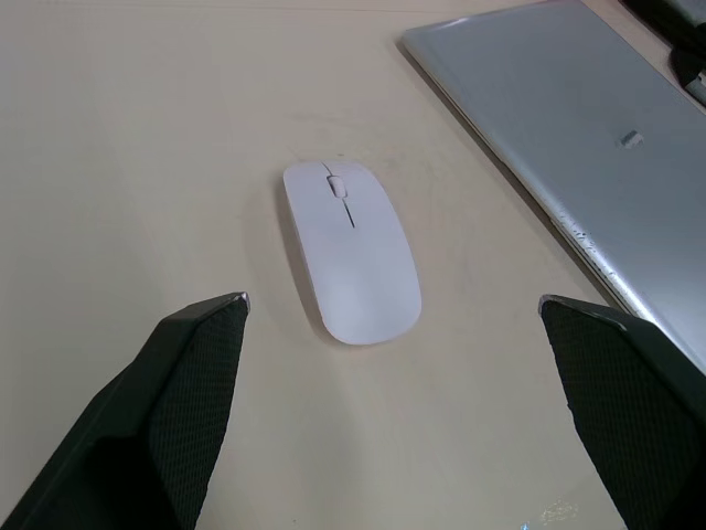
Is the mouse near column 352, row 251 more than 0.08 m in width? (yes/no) no
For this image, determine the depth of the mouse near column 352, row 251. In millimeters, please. about 220 mm
